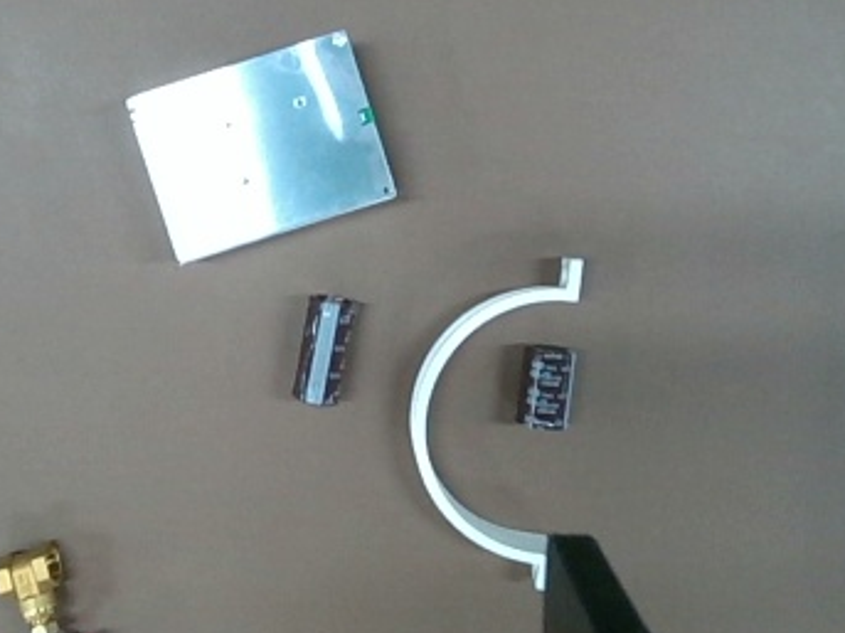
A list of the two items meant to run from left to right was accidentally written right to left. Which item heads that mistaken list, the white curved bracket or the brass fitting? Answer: The white curved bracket
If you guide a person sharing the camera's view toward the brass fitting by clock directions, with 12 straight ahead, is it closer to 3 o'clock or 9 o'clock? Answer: 9 o'clock
